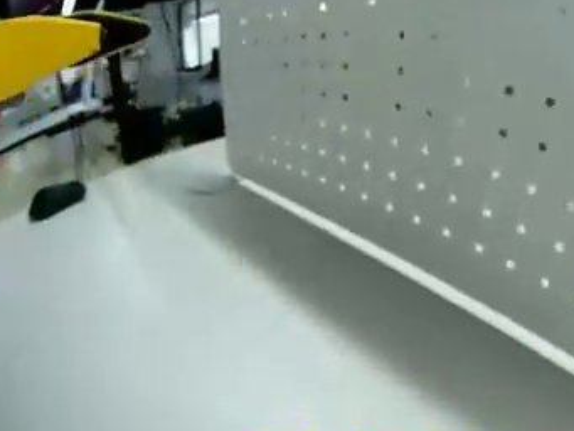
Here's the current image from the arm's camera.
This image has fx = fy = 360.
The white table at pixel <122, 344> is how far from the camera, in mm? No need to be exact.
Around 216 millimetres
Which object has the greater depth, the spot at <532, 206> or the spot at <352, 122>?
The spot at <352, 122>
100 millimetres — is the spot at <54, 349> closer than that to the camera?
No
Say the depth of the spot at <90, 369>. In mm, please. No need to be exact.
Around 195 millimetres
